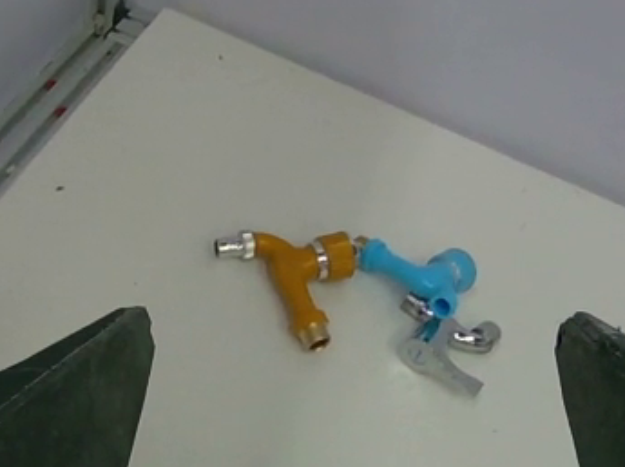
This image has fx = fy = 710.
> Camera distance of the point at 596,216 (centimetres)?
Depth: 75.3 cm.
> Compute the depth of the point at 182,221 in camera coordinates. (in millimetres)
I'd say 571 mm.
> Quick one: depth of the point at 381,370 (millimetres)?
The camera is 534 mm from the point at 381,370.
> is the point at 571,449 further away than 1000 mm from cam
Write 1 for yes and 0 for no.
0
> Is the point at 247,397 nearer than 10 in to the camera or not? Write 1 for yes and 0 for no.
0
